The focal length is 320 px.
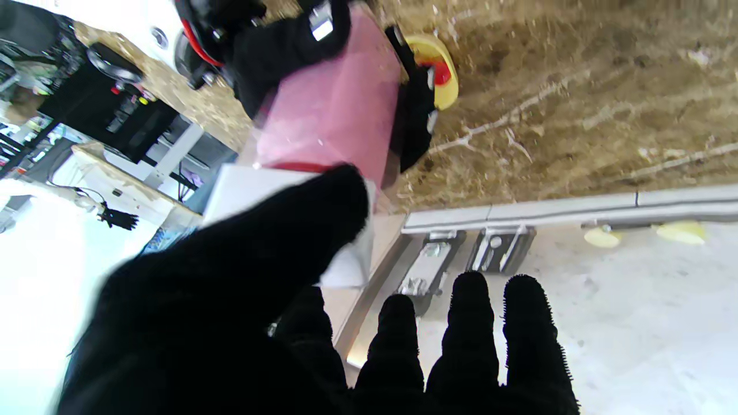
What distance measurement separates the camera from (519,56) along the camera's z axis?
32.9cm

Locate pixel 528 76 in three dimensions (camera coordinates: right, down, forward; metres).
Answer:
(0.170, -0.149, 0.345)

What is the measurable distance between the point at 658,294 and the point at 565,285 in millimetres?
97

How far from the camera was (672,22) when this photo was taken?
25.8 cm

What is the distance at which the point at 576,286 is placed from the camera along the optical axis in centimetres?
41.0

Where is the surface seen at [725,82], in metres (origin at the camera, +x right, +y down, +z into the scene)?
(0.324, -0.120, 0.281)

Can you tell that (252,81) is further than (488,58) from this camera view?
No

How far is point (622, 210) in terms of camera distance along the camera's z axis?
0.437 m

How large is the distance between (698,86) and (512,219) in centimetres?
30.8

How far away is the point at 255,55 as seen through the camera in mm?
161

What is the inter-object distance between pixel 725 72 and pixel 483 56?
0.213 m

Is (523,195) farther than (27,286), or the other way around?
(27,286)

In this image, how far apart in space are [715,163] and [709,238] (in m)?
0.086

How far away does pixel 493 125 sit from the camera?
1.382ft

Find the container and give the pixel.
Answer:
[335, 109]

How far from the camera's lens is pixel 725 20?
244 millimetres

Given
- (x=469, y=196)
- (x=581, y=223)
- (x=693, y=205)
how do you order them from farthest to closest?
1. (x=469, y=196)
2. (x=581, y=223)
3. (x=693, y=205)

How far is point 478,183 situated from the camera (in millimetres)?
543

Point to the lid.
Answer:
(241, 191)
